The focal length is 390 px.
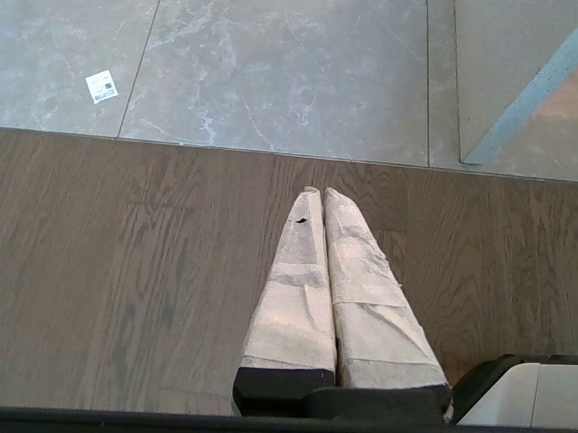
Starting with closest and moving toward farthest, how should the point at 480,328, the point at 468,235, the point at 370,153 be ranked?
1. the point at 480,328
2. the point at 468,235
3. the point at 370,153

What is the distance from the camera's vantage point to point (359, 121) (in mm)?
808

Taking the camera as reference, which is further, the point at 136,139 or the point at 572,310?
the point at 136,139

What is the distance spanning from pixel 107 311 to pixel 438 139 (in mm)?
707

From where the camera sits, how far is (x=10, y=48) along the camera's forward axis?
875 mm

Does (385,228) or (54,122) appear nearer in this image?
(385,228)

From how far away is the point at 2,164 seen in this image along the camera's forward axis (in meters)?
0.77

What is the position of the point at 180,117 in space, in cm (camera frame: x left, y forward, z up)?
(22.7, 81.1, 20.6)

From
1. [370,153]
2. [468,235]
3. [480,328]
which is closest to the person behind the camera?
[480,328]

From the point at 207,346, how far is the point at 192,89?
530mm

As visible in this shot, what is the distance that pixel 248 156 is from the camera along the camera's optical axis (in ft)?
2.56

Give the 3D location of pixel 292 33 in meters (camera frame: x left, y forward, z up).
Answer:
(-0.008, 0.890, 0.415)

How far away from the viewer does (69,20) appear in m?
0.90

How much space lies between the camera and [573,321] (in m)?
0.67

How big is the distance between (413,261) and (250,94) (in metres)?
0.47

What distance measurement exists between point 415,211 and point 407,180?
0.210 feet

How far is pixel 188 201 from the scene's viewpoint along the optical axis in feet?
2.44

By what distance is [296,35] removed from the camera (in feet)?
2.91

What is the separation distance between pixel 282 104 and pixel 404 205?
32.7 centimetres

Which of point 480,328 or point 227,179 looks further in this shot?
point 227,179

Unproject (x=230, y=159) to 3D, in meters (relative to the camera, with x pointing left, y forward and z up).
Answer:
(0.118, 0.777, 0.113)

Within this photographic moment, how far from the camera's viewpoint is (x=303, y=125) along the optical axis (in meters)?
0.81

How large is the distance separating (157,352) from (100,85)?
1.891 feet
